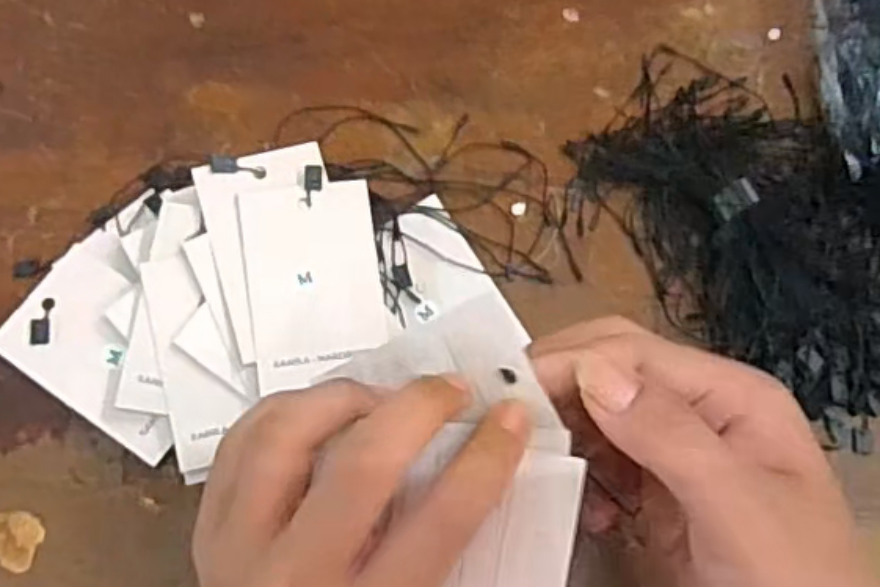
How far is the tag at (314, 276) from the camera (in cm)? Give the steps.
Opposite edges: (294, 185), (316, 382)
Actual size: about 7.6 cm
Size in pixels = sqrt((316 - 294)^2 + (382 - 185)^2) = 198 px
Focal length: about 890 px
Depth = focal length * actual size / size in pixels = 890 * 7.6 / 198 = 34.2 cm
